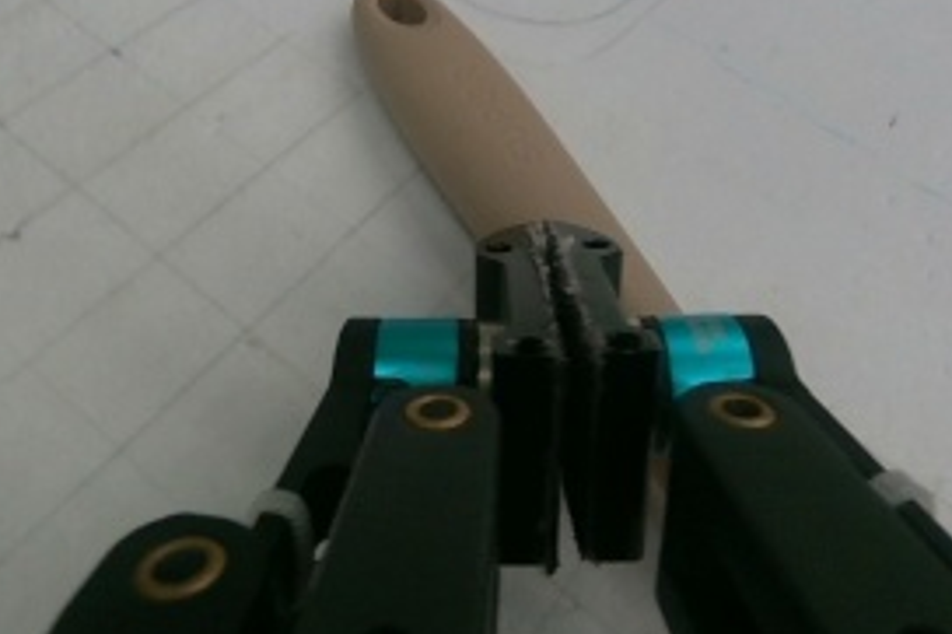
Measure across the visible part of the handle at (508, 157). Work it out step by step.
Real size ≈ 1.9 cm
Opposite edges: (450, 201), (549, 128)
Apparent size = sqrt((549 - 450)^2 + (201 - 128)^2) = 123 px
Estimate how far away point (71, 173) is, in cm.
12.5
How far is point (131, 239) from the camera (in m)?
0.121
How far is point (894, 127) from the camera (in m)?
0.157
